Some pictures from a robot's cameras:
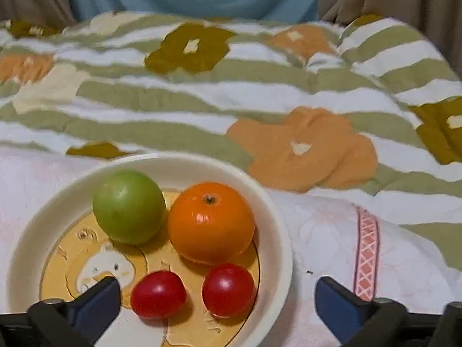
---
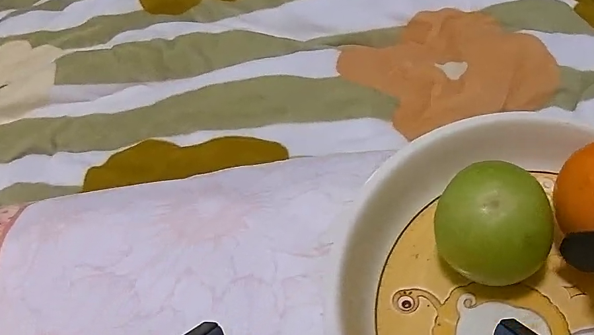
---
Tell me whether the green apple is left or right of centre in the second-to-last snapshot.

left

